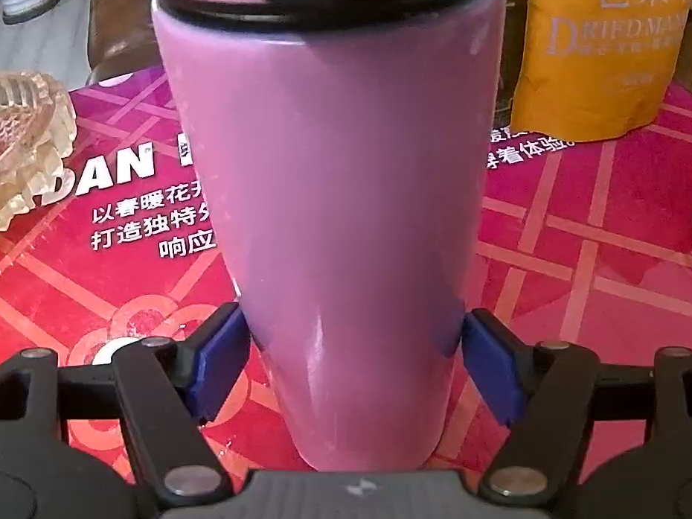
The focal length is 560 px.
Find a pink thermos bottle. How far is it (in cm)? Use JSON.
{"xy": [338, 128], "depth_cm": 7.5}
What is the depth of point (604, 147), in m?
0.35
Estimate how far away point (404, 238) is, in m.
0.09
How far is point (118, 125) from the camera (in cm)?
39.8
